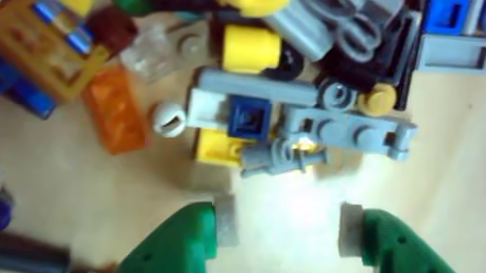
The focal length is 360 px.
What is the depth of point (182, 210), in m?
0.091
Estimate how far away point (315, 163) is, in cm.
9.5
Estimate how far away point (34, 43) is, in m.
0.067
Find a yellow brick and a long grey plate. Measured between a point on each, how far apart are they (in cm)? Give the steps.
Yellow brick: at (216, 146), depth ≈ 9.4 cm
Long grey plate: at (304, 125), depth ≈ 9.4 cm
Gap in the image plane ≈ 2.3 cm
Depth gap = 9.4 − 9.4 = 0.0 cm
Total distance = √(gap in the image plane² + depth gap²) = √(2.3² + 0.0²) = 2.3 cm
